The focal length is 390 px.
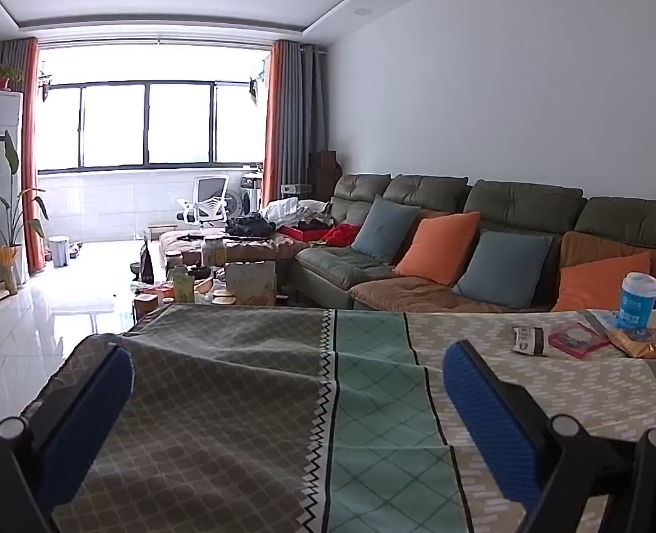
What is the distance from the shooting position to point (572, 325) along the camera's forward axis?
0.419m

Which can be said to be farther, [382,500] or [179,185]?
[179,185]

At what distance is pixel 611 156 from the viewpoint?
134.9cm

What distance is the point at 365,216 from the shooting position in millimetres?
2656

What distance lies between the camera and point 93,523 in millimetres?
138

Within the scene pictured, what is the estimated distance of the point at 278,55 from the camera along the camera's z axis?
3.383 metres

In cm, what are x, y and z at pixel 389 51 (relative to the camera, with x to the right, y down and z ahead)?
(54.2, -174.5, 279.2)

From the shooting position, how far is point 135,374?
274mm

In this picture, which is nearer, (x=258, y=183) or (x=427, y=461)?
(x=427, y=461)

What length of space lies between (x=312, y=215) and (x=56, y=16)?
287.4 cm

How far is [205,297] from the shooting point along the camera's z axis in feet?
3.878

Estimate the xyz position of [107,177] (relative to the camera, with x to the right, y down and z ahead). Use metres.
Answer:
(-2.681, -1.051, 4.067)

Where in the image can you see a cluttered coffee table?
(233, 253)

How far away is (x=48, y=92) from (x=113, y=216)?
72.47 inches

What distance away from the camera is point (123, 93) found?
399.0 centimetres

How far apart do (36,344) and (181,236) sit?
4.425 ft

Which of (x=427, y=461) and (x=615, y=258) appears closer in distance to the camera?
(x=427, y=461)

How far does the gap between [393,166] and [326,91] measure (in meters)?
1.417
